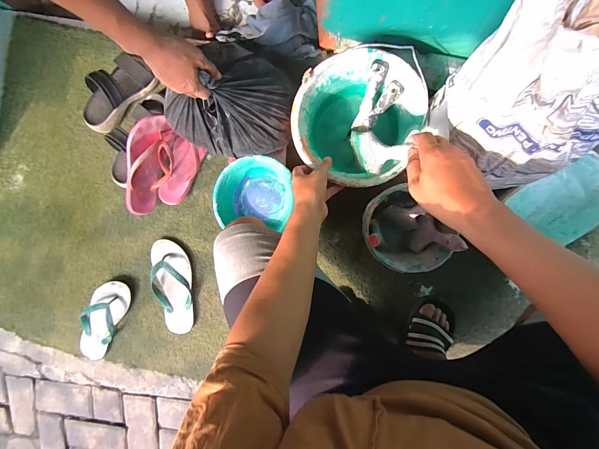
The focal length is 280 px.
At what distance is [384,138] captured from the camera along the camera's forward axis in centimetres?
63.6

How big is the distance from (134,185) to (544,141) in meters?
0.76

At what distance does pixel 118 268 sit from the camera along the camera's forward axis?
78.3cm

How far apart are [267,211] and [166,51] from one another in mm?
405

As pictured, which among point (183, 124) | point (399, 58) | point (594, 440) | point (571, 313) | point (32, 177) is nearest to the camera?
point (571, 313)

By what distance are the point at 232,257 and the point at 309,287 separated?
5.27 inches

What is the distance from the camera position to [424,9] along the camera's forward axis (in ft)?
1.61

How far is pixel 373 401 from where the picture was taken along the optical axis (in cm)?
29.6

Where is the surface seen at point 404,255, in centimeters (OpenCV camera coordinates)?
(23.4, 6.7, 63.3)

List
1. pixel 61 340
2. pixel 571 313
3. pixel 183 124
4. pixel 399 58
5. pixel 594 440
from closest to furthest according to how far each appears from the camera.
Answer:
pixel 571 313 < pixel 594 440 < pixel 399 58 < pixel 183 124 < pixel 61 340

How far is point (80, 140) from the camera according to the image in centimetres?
74.9

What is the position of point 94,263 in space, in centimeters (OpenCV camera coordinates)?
(-58.1, 11.1, 78.7)

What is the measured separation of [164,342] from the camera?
795 millimetres

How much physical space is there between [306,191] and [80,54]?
764mm

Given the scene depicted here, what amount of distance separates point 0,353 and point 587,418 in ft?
4.86

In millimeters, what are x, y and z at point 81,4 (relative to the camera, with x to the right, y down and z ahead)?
(-226, -229, 280)

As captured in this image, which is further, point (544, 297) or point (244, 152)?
point (244, 152)

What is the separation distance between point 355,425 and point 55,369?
1092 mm

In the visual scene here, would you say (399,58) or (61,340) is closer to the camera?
(399,58)

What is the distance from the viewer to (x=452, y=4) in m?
0.47

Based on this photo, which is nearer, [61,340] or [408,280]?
[408,280]

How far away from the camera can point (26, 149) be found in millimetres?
766

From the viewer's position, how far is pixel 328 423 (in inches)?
10.16
